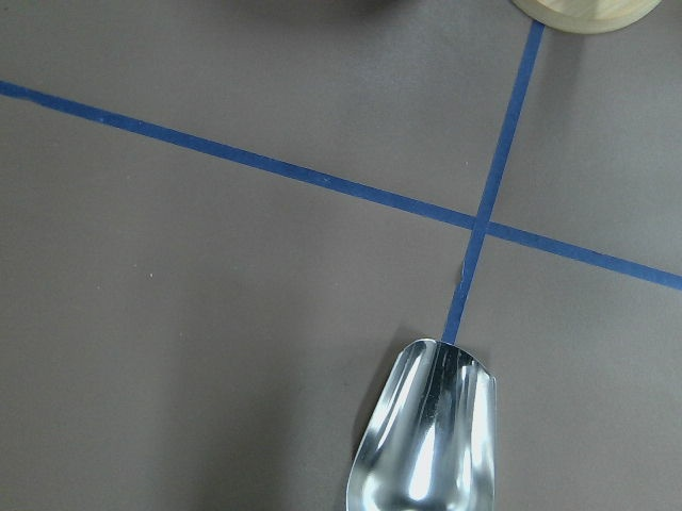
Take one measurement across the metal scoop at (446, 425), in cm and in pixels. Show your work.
Real span ≈ 8.8 cm
Opposite edges: (368, 425), (494, 425)
Span in pixels = 494 - 368 = 126 px
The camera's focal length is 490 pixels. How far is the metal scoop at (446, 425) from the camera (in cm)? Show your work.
Depth = focal length × real span / span in pixels = 490 × 8.8 / 126 = 34.2 cm
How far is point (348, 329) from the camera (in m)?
0.355
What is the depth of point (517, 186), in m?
0.360
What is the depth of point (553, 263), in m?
0.359
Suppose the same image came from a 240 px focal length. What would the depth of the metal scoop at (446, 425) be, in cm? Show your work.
Depth = focal length × real span / span in pixels = 240 × 8.8 / 126 = 16.8 cm
